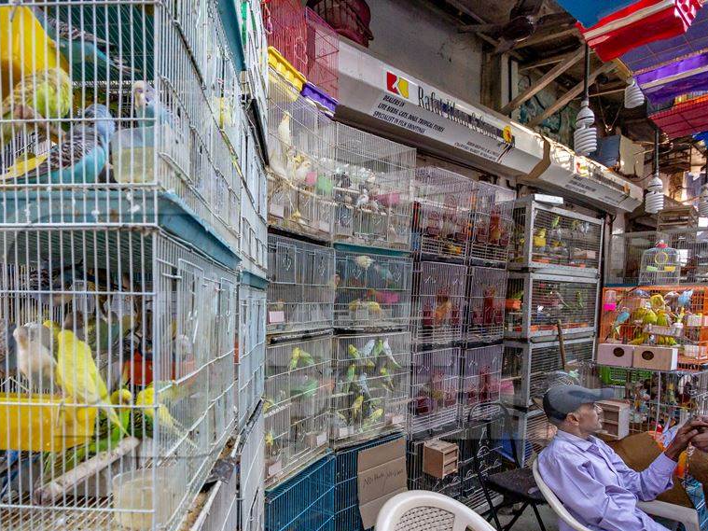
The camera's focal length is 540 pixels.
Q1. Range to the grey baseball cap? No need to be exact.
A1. 1.8 m

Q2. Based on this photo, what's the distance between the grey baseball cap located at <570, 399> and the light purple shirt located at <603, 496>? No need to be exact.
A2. 0.3 m

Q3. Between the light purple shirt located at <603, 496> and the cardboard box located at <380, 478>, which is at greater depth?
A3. the cardboard box

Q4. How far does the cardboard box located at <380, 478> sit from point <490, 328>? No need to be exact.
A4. 1.2 m

